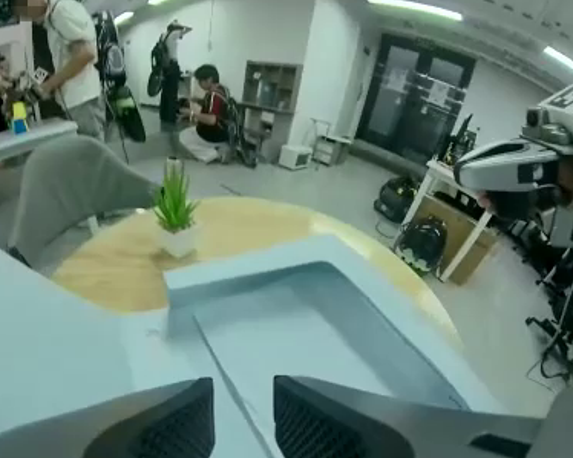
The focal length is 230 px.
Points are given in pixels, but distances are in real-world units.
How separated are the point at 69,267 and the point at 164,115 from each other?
158.20 inches

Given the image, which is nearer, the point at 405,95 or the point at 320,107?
the point at 320,107

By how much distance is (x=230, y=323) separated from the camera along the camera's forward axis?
0.23 m

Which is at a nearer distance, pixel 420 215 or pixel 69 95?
pixel 69 95

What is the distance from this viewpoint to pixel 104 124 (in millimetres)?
1097

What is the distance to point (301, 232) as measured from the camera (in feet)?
1.47

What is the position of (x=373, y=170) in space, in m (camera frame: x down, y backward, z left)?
(-1.080, -4.307, -1.593)

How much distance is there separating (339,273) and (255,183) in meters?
2.40

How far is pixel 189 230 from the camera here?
11.78 inches

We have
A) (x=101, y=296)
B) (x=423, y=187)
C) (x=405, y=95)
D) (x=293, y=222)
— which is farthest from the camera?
(x=405, y=95)

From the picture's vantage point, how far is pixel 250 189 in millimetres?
2408

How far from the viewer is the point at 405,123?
184.38 inches

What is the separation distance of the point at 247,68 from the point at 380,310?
12.736ft

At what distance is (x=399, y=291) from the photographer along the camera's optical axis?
0.867ft

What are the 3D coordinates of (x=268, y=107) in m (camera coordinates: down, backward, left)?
(-1.565, -2.906, 0.182)

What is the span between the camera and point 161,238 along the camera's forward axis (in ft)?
0.95

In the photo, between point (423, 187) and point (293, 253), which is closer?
point (293, 253)

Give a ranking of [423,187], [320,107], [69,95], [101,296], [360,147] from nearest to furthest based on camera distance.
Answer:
[101,296], [69,95], [423,187], [320,107], [360,147]

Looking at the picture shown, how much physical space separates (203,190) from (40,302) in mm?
2183

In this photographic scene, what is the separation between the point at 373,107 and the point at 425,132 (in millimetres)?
1183

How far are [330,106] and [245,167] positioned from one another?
6.418 feet

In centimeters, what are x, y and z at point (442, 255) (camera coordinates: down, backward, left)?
(16.2, -168.7, -120.3)

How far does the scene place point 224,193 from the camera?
2.20 m
